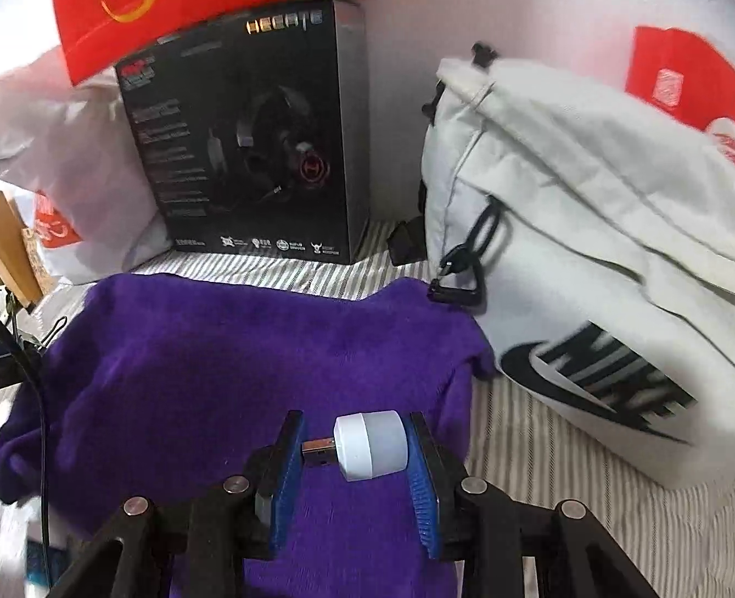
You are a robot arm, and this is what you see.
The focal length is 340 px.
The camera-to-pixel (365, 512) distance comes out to 160 mm.
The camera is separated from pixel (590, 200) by 145 mm.
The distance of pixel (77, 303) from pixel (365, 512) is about 398 mm.
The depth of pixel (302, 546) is 146 mm.
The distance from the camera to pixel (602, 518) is 145 mm.
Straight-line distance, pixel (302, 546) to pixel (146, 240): 348 mm.
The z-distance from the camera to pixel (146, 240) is 324 mm.
